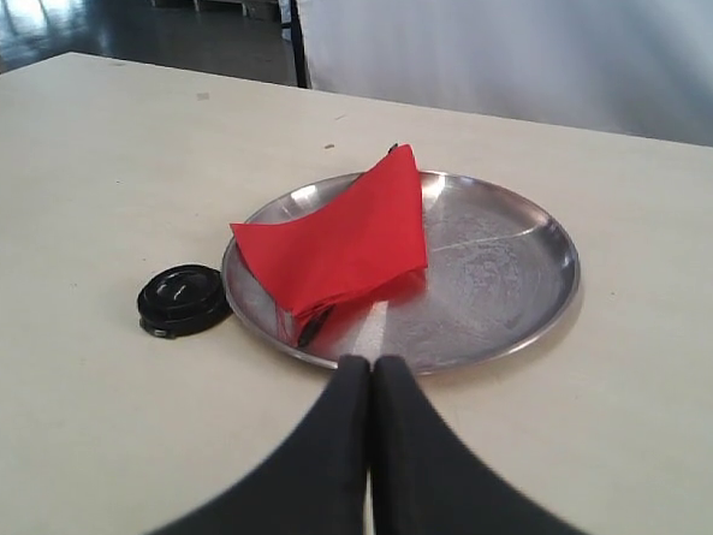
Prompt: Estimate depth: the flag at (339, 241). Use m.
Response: Around 0.45 m

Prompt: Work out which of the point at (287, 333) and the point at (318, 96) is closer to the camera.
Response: The point at (287, 333)

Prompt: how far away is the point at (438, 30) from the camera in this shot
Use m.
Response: Around 1.13 m

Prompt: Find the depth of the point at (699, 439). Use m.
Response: Around 0.32 m

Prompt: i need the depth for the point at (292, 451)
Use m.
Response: Around 0.08 m

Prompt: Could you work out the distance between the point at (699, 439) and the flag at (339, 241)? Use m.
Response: Around 0.26 m

